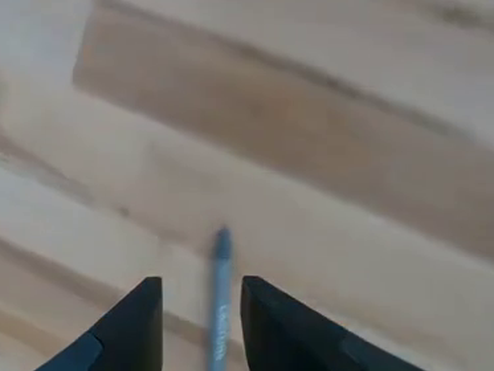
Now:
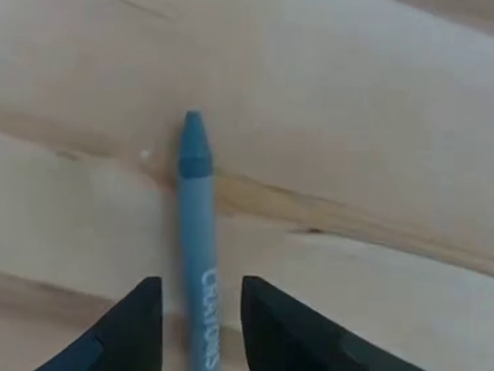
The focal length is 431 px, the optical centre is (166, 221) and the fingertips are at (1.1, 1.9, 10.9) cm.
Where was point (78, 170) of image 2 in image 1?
[163, 244]
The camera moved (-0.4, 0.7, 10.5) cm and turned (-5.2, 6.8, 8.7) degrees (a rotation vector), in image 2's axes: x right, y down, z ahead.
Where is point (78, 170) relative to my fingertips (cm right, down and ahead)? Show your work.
Same point in image 1: (163, 244)
Lens distortion: small, but the parallax is too slight for a reliable depth
Estimated depth ≈ 10.2 cm
Right of the camera = (x - centre x) * depth / focal length = (78 - 166) * 10.2 / 431 = -2.1 cm
Down from the camera = (y - centre y) * depth / focal length = (170 - 221) * 10.2 / 431 = -1.2 cm
Offset = (right, down, depth) - fingertips = (-2.1, -1.2, 10.2) - (1.1, 1.9, 10.9) = (-3.2, -3.1, -0.7) cm
Between the fingers? no
